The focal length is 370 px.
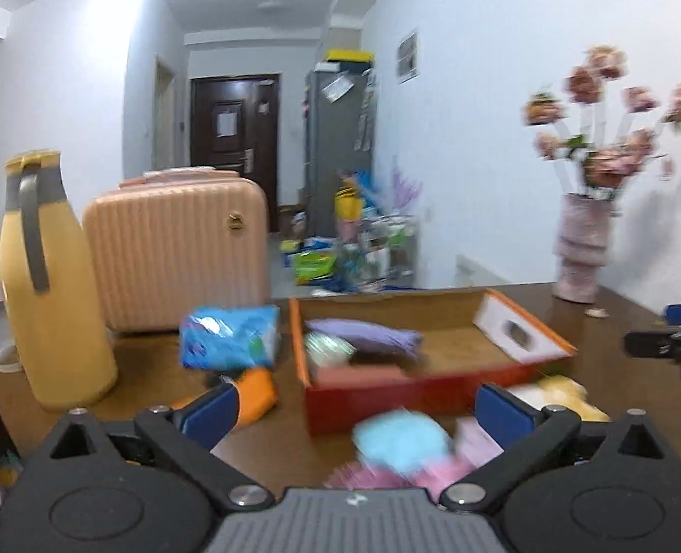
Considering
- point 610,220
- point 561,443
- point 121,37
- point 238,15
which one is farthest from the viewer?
point 238,15

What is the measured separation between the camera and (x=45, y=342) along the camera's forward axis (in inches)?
12.83

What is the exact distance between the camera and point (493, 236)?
4.670ft

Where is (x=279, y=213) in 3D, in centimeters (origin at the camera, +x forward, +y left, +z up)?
(471.8, 78.4, 81.6)

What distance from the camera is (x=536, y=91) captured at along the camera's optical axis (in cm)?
103.6

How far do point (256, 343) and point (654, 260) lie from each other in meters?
0.897

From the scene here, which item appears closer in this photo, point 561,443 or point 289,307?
point 561,443

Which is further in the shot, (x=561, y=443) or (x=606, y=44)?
(x=606, y=44)

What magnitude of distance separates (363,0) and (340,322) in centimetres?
335.3

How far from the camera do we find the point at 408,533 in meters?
0.047

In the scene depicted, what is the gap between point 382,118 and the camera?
2719 mm

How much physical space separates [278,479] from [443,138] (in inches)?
72.52

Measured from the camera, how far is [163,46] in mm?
2829

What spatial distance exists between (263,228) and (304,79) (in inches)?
173.95

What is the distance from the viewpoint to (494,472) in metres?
0.062

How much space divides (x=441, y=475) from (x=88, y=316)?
42.0 cm

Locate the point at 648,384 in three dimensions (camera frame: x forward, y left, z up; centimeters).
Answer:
(39.8, -46.1, -15.5)

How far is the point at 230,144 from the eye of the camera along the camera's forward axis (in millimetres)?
4337

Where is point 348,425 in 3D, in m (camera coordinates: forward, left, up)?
(0.352, -0.008, -0.149)

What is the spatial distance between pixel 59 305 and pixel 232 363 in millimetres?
235

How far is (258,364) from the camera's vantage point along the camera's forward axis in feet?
1.516

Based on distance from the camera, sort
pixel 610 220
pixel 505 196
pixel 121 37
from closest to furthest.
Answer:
1. pixel 610 220
2. pixel 505 196
3. pixel 121 37

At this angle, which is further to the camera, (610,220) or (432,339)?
(610,220)
